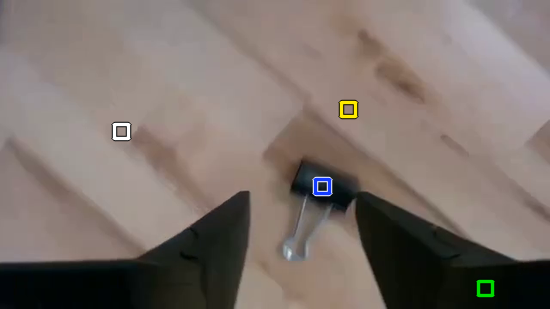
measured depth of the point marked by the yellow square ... 15.2 centimeters
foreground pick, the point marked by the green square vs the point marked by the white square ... the point marked by the green square
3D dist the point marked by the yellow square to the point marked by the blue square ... 4.4 centimeters
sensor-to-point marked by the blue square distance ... 15.1 centimeters
